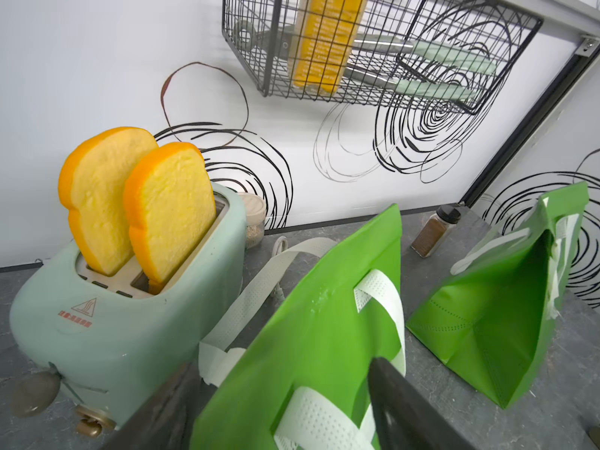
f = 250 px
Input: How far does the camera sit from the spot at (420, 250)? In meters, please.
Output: 0.574 m.
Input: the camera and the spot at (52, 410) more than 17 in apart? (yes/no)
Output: No.
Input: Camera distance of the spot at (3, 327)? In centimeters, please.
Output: 28.2 cm.
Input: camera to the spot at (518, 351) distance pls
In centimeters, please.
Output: 32.5 cm.
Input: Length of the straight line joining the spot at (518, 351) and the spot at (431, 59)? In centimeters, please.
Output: 33.3 cm.
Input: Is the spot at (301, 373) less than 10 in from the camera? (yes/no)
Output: Yes.
